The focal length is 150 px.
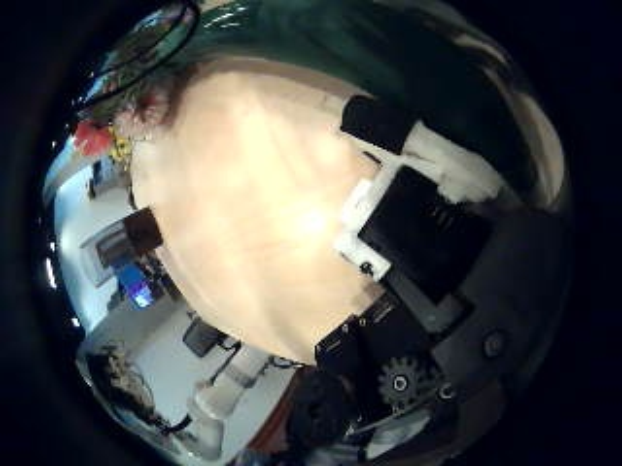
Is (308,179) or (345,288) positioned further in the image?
(345,288)

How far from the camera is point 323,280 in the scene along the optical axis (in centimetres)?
9.9

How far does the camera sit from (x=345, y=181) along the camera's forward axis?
6.7cm

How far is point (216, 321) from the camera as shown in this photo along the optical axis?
362 millimetres

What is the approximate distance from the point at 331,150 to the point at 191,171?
0.445 feet

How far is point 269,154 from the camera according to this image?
3.01 inches

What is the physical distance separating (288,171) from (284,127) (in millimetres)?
24

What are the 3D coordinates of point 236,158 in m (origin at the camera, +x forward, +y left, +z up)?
(0.087, 0.047, 0.048)

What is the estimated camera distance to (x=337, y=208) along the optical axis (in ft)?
0.244

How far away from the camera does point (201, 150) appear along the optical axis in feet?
0.321

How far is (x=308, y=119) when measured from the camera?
0.199 feet

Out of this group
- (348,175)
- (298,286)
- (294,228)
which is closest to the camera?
(348,175)

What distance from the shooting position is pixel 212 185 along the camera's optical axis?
0.352 ft

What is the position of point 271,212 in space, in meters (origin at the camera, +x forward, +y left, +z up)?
(0.093, 0.023, 0.011)

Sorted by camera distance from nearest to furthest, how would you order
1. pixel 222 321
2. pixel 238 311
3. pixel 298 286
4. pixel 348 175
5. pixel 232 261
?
pixel 348 175, pixel 298 286, pixel 232 261, pixel 238 311, pixel 222 321

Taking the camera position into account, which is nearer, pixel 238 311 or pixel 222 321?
pixel 238 311

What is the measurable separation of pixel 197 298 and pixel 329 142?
493mm

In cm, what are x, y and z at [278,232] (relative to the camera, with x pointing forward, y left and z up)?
(9.7, 1.8, -0.2)

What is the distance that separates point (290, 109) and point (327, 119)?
2.1cm

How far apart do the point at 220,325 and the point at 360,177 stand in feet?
1.751

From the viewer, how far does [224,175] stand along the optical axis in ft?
0.319

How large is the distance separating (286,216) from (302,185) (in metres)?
0.022
